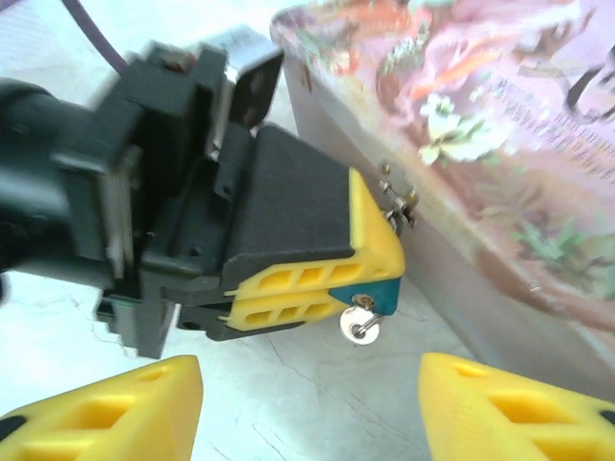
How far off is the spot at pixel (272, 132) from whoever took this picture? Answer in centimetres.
Approximately 12.7 cm.
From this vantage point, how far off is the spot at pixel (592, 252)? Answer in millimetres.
110 mm.
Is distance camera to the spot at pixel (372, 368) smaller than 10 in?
yep
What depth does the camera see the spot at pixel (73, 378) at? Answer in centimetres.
It's roughly 20.3 cm from the lens.
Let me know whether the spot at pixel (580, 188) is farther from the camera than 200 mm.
nope
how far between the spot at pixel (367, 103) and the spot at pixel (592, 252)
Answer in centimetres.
It comes to 9.5 cm.
